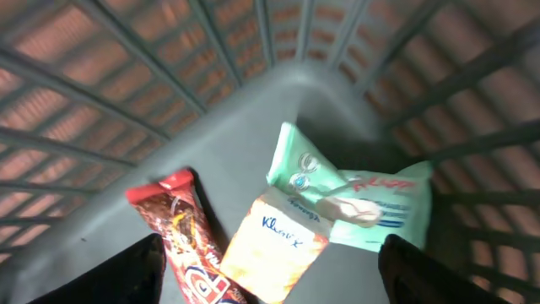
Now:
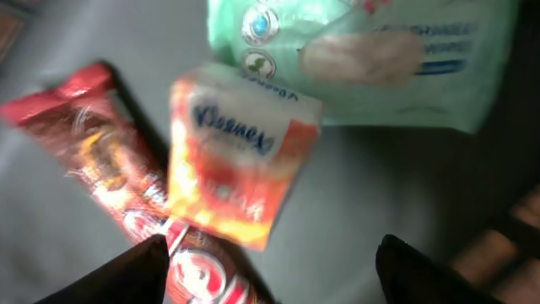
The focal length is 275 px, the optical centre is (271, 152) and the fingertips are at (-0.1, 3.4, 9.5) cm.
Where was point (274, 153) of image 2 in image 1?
[300, 251]
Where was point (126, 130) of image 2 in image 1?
[199, 213]
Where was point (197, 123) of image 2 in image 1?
[261, 224]
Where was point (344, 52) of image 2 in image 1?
[340, 205]
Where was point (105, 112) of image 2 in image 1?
[189, 201]
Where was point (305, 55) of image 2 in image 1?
[320, 202]
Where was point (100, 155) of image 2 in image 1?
[182, 228]
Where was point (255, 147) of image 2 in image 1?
[291, 244]
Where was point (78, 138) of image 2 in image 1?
[171, 215]
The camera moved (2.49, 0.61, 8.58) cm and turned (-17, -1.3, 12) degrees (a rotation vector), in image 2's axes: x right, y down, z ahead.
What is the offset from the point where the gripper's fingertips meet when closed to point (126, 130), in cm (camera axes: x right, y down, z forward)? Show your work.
Same point in image 1: (199, 213)
Lens distortion: small
Without the rotation = (199, 213) rotated by (17, 1.3, -12) degrees = (213, 143)
Parallax in x = 213 - 126 = 87 px
Pixels from centre = 213 - 271 = -58 px
Depth = (focal length * move right - pixels from centre * move ahead) / parallax = (275 * 2.49 - (-58) * 8.58) / 87 = (684.75 - (-497.64)) / 87 = 1182.39 / 87 = 13.6 cm
Right of the camera = (x - centre x) * depth / focal length = (126 - 271) * 13.6 / 275 = -7.2 cm
Down from the camera = (y - centre y) * depth / focal length = (130 - 152) * 13.6 / 275 = -1.1 cm
From the fingertips = (right, down, depth) - fingertips = (-7.2, -1.1, 13.6) - (-0.1, 3.4, 9.5) = (-7.1, -4.5, 4.1) cm
If I closed now, would that point be between the fingertips? no
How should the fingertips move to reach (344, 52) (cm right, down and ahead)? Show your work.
Same point in image 1: (340, 205)
Lens distortion: small
Without the rotation = (340, 205) rotated by (17, 1.3, -12) degrees = (347, 107)
Parallax in y = 107 - 52 = 55 px
Pixels from centre = 107 - 152 = -45 px
Depth = (focal length * move down - pixels from centre * move ahead) / parallax = (275 * 0.61 - (-45) * 8.58) / 55 = (167.75 - (-386.1)) / 55 = 553.85 / 55 = 10.1 cm
Right of the camera = (x - centre x) * depth / focal length = (344 - 271) * 10.1 / 275 = 2.7 cm
Down from the camera = (y - centre y) * depth / focal length = (52 - 152) * 10.1 / 275 = -3.7 cm
From the fingertips = (right, down, depth) - fingertips = (2.7, -3.7, 10.1) - (-0.1, 3.4, 9.5) = (2.8, -7.1, 0.6) cm
If I closed now, would that point be between the fingertips? no
